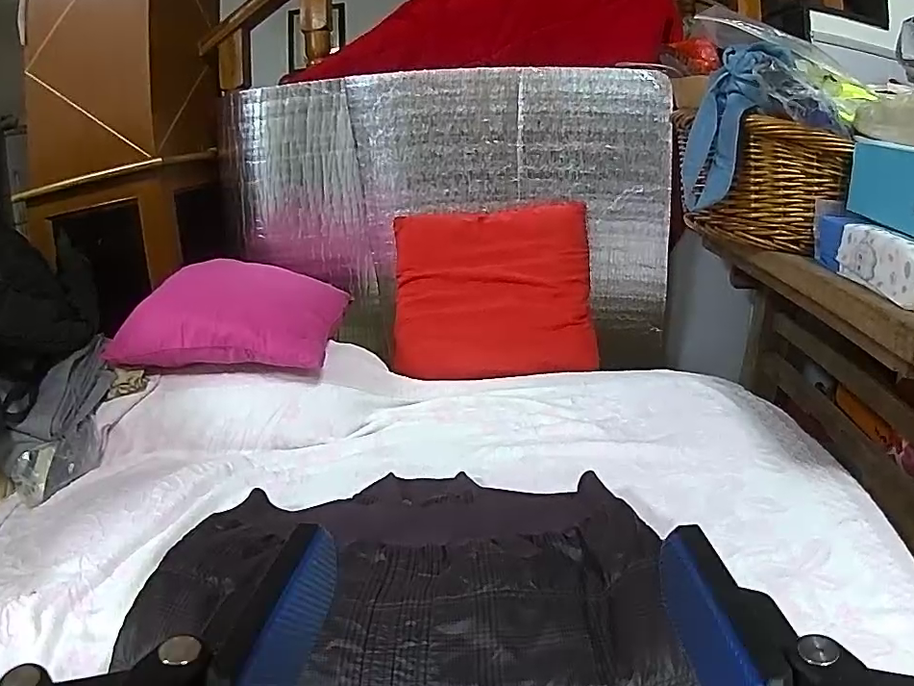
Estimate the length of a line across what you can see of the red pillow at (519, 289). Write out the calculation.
Physical size ≈ 40.0 cm
Edges: (396, 299), (588, 285)
Size in the image = √((588 - 396)² + (299 - 285)²) = 193 px
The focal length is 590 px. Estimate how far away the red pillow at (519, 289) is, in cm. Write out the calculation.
Depth = focal length · physical size / size in the image = 590 · 40.0 / 193 = 122.3 cm
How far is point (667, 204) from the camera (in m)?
1.216
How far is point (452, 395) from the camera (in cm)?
102.5
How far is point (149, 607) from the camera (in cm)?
44.7
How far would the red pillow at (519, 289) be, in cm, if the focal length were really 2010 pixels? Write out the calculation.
Depth = focal length · physical size / size in the image = 2010 · 40.0 / 193 = 416.6 cm
